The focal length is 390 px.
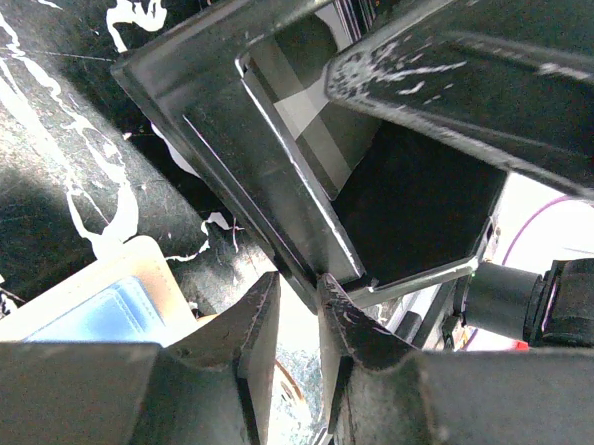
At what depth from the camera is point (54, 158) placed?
0.347ft

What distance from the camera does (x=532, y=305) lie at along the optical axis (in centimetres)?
31.5

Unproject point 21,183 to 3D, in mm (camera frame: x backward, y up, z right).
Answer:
(-101, 10, -71)

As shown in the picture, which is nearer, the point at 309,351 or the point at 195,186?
the point at 195,186

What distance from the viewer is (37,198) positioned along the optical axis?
104 mm

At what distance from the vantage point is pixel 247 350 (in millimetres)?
75

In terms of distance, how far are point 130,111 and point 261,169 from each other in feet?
0.149

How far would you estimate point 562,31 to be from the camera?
0.277 feet

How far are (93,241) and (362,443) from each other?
96 millimetres

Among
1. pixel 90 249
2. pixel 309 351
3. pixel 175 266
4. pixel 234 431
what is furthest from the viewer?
pixel 309 351

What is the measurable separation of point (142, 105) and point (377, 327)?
0.078m

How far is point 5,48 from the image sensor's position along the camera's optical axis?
0.310 ft

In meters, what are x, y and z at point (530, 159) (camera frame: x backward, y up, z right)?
(-0.096, 0.016, 0.058)

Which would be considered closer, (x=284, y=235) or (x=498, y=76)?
(x=498, y=76)

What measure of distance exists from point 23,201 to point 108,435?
0.311 ft

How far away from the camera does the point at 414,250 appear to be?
0.498 feet

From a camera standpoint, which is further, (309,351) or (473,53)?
(309,351)

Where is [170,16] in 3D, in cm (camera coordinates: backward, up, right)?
(-12.4, 6.5, -4.0)

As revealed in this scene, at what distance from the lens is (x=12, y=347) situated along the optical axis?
0.111 feet

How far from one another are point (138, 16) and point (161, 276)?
80mm

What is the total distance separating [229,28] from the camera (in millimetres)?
86

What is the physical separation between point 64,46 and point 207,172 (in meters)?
0.049

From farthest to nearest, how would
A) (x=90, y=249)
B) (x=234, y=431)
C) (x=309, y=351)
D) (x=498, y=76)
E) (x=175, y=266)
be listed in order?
1. (x=309, y=351)
2. (x=175, y=266)
3. (x=90, y=249)
4. (x=498, y=76)
5. (x=234, y=431)
